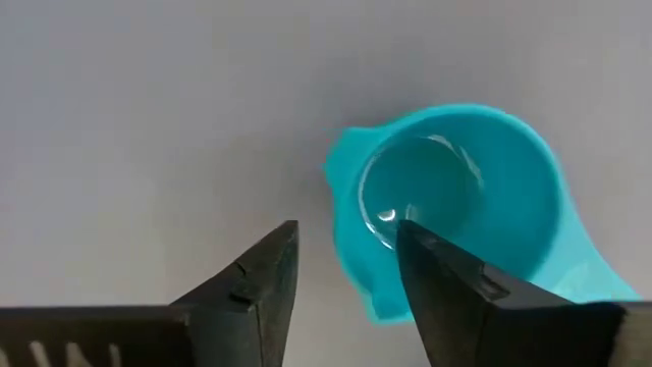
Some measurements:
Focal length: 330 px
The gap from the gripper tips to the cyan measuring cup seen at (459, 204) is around 2.3 in.
